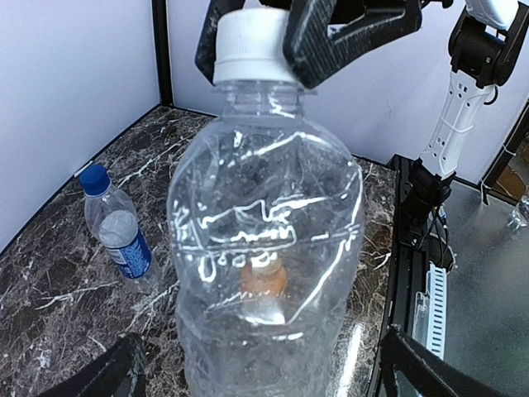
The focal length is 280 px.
If the photo were rotated 180 degrees, which side of the white cap at (250, 33) would the blue-capped bottle at (111, 215) be on, left or right? -> right
Reading the photo as a north-up map, which of the white cap at (250, 33) or the blue-capped bottle at (111, 215) would you reach first when walking in from its southern edge? -> the blue-capped bottle
If a sheet were pulled sideways across the picture so it covered the white cap at (250, 33) before the blue-capped bottle at (111, 215), which side would it come from, left or right? -> right
If this photo were printed across a two-page spread, which page would the blue cap at (94, 178) be on, left or right? -> left
If the blue cap at (94, 178) slid a bit leftward in the camera's view, would the room between it and the gripper become larger or smaller? -> larger
In a camera coordinate system whose z axis points into the scene, would the white cap at (250, 33) sit at a higher z than the blue-capped bottle at (111, 215)? -> no
